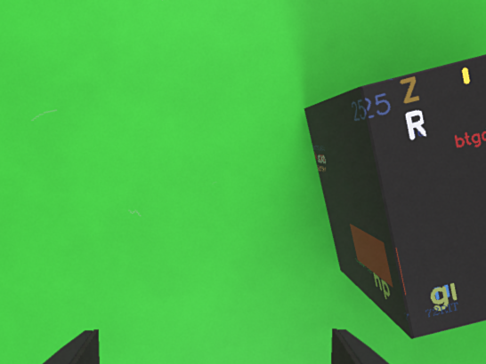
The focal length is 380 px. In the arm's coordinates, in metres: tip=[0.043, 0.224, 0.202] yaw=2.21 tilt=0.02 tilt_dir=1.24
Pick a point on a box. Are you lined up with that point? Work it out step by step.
Box: at (419, 192)
Going straight down, the gripper lands at: (213, 255)
Error right in the picture ≈ 0.082 m
Error up in the picture ≈ 0.051 m
Picture right, in the arm's axes = (cos(yaw), sin(yaw)) = (cos(2.21), sin(2.21)) = (-0.597, 0.803)
Picture up, in the arm's axes = (-sin(yaw), cos(yaw)) = (-0.803, -0.597)
Move = error right × picture right + error up × picture up = 0.082 × (-0.597, 0.803) + 0.051 × (-0.803, -0.597) = (-0.090, 0.035) m
New position = tip + move = (0.043, 0.224) + (-0.090, 0.035) = (-0.047, 0.259) m
Distance to move = √((-0.090)² + 0.035²) = 0.097 m
Lined up (within 0.02 m)? 0.097 ≥ 0.02, so no
